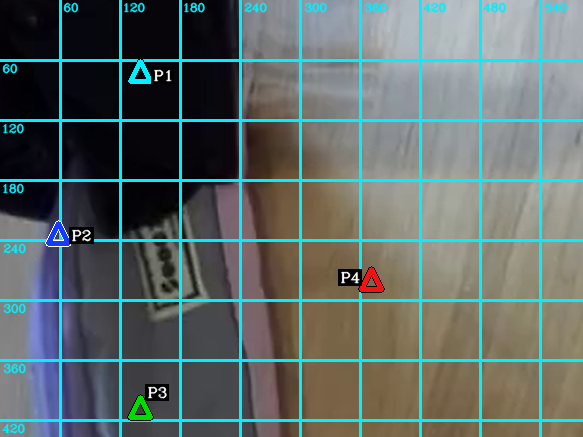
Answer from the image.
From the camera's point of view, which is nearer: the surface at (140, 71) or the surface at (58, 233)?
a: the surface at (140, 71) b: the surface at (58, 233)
a
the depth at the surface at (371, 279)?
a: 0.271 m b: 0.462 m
a
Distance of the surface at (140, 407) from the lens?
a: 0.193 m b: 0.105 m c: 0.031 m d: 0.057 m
a
